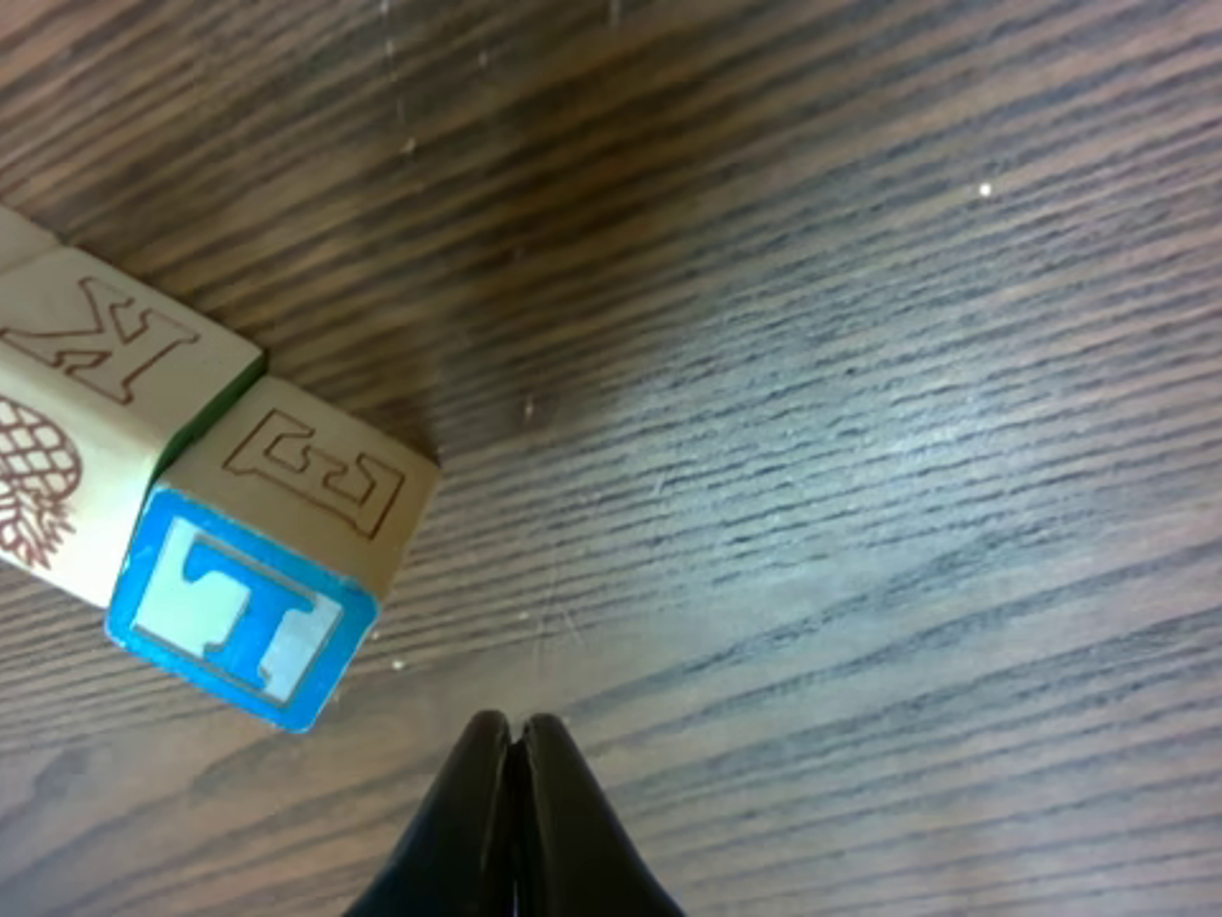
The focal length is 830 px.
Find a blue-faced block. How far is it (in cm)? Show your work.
Pixel: (291, 500)
Edge pixels: (198, 685), (336, 410)
Span in pixels = √((336 − 198)² + (685 − 410)²) = 308 px
Actual span ≈ 4.1 cm
Distance from the camera = focal length × actual span ÷ span in pixels = 830 × 4.1 ÷ 308 = 11.0 cm
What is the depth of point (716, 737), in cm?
14.1
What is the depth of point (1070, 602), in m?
0.116
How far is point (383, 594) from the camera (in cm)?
9.8
